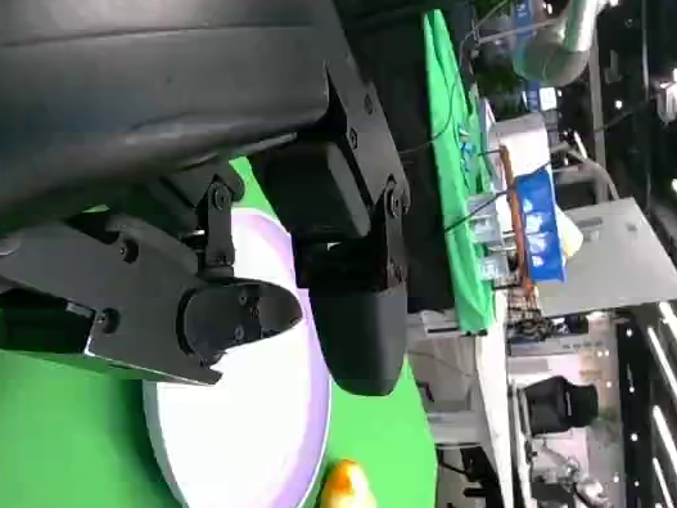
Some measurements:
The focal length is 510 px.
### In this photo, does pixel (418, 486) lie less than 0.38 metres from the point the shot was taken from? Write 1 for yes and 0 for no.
0

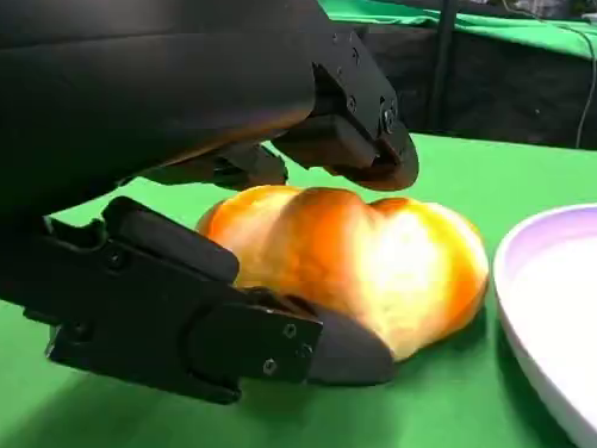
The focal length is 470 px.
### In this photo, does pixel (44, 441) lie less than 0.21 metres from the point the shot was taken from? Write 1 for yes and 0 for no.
1

